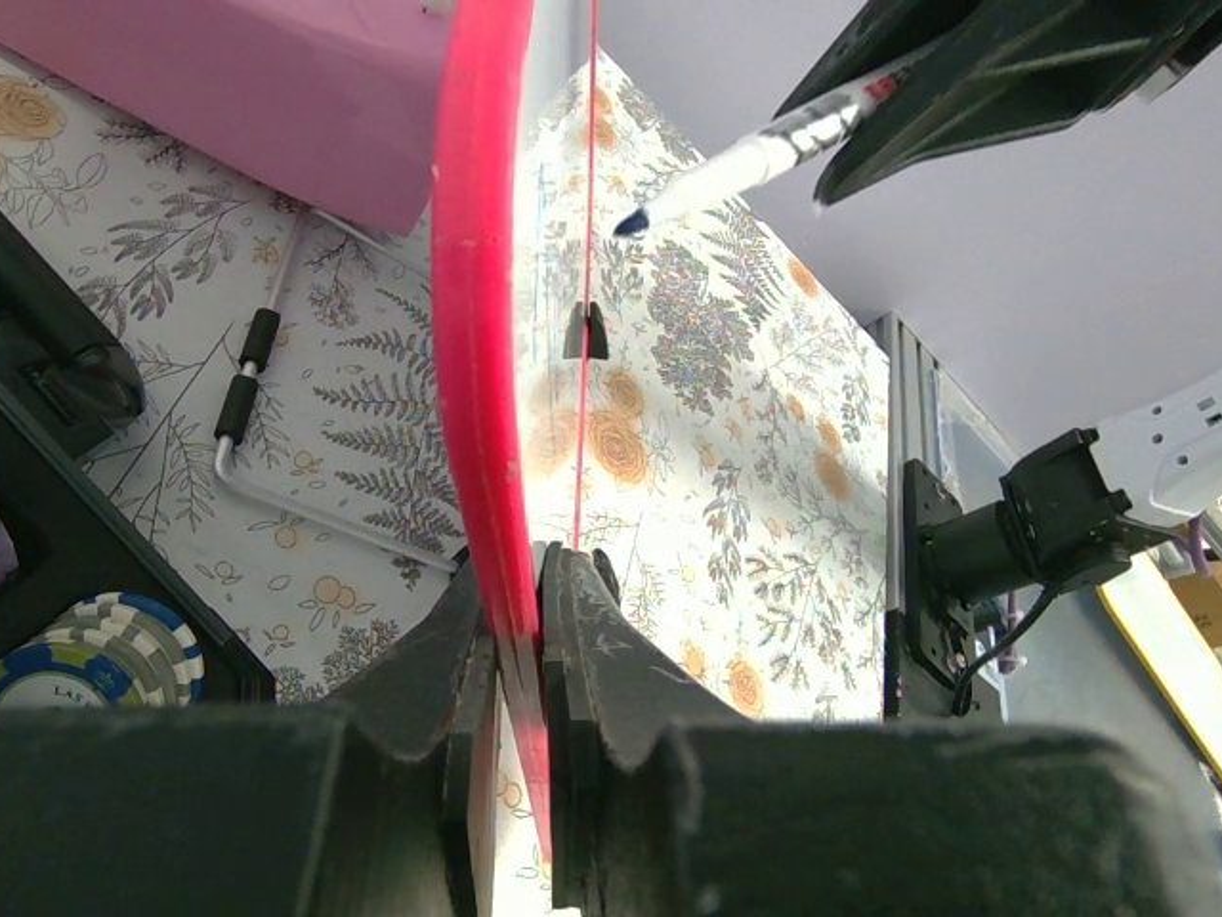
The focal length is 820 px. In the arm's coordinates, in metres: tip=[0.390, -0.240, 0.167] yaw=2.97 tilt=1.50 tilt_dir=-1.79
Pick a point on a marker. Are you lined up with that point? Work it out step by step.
Marker: pixel (812, 128)
Spot straight below the gripper: (238, 760)
Error right in the image ~ 0.023 m
Error up in the image ~ 0.079 m
Image right, in the arm's axes = (cos(yaw), sin(yaw)) = (cos(2.97), sin(2.97)) = (-0.985, 0.171)
Image up, in the arm's axes = (-sin(yaw), cos(yaw)) = (-0.171, -0.985)
Move = error right * image right + error up * image up = 0.023 * (-0.985, 0.171) + 0.079 * (-0.171, -0.985) = (-0.036, -0.074) m
Target = tip + move = (0.390, -0.240) + (-0.036, -0.074) = (0.354, -0.314) m
Distance to move = sqrt((-0.036)**2 + (-0.074)**2) = 0.082 m
Lined up (within 0.02 m)? 0.082 >= 0.02, so no
